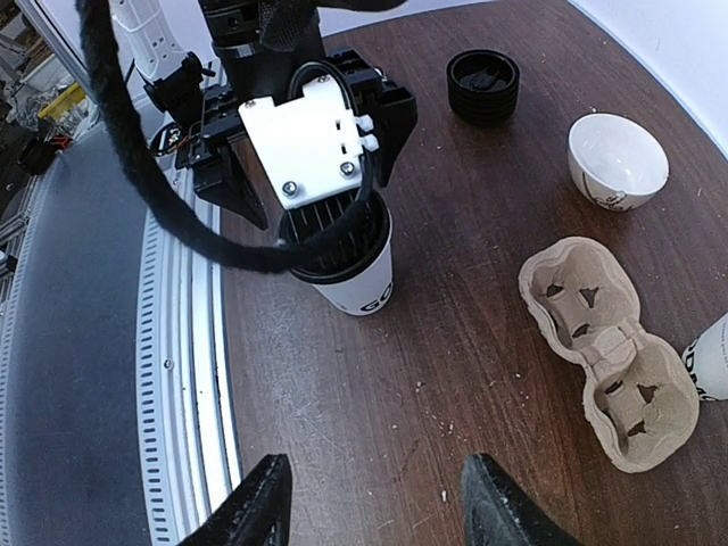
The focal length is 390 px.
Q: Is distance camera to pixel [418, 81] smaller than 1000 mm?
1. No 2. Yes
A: 2
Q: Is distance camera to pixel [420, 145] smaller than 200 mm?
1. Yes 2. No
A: 2
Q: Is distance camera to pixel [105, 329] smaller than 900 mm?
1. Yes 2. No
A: 1
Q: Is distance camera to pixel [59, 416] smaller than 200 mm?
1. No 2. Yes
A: 1
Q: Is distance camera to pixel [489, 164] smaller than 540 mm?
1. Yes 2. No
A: 1
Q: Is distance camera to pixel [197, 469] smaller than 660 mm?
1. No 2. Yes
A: 2
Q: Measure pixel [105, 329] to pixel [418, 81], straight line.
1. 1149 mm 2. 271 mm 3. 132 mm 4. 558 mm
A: 4
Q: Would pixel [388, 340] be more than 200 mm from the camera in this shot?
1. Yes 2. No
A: 1
